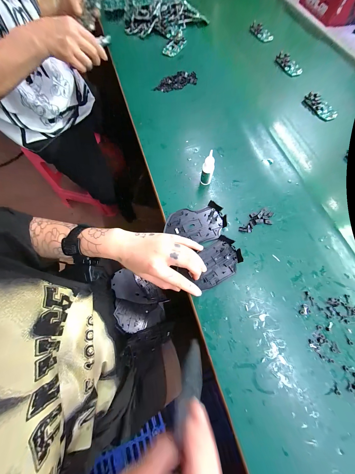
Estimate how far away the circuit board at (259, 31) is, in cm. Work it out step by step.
Opposite edges: (252, 23), (271, 41)
Physical span ≈ 8.7 cm
Apparent span = √((271 - 252)² + (41 - 23)²) = 26 px
Focal length ≈ 170 px
Distance from the camera = focal length × physical span / apparent span = 170 × 8.7 / 26 = 56.9 cm
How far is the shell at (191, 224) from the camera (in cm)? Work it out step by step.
Opposite edges: (165, 233), (226, 215)
Physical span ≈ 11.8 cm
Apparent span = √((226 - 165)² + (233 - 215)²) = 64 px
Distance from the camera = focal length × physical span / apparent span = 170 × 11.8 / 64 = 31.3 cm
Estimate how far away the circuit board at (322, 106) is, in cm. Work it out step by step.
Opposite edges: (305, 94), (332, 120)
Physical span ≈ 9.4 cm
Apparent span = √((332 - 305)² + (120 - 94)²) = 37 px
Distance from the camera = focal length × physical span / apparent span = 170 × 9.4 / 37 = 43.2 cm
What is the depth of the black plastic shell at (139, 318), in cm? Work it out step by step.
Opposite edges: (113, 313), (165, 319)
Physical span ≈ 10.3 cm
Apparent span = √((165 - 113)² + (319 - 313)²) = 52 px
Distance from the camera = focal length × physical span / apparent span = 170 × 10.3 / 52 = 33.7 cm
